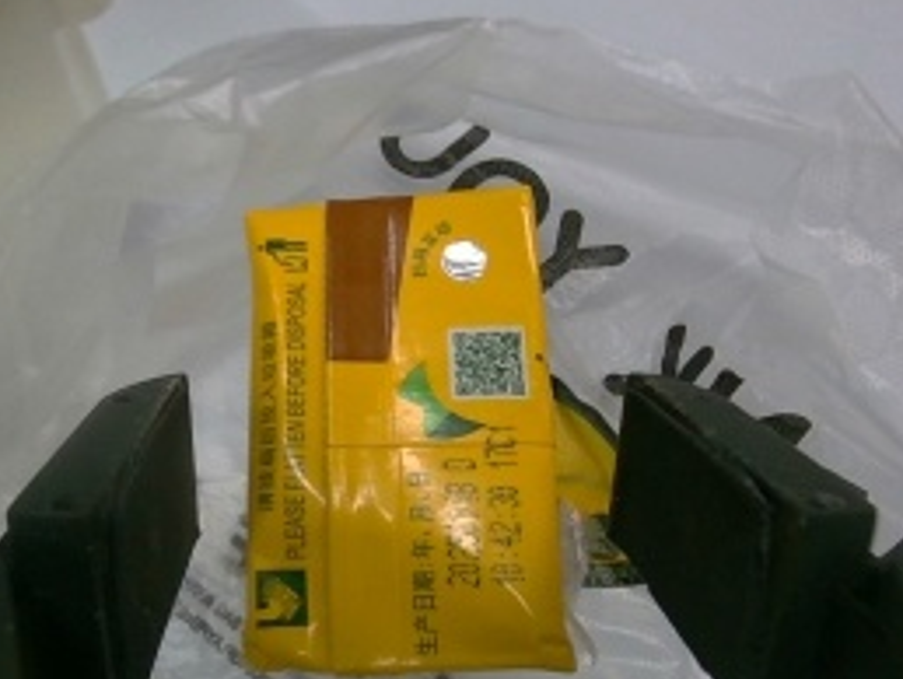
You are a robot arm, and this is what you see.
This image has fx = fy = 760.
Query: Would swinging the camera left bring the bag seen at (x=768, y=267) closer to the middle of the image?
Result: No.
Query: With x increasing rightward, is the step dx from the image centre to the bag seen at (x=768, y=267) positive?
Result: Yes.
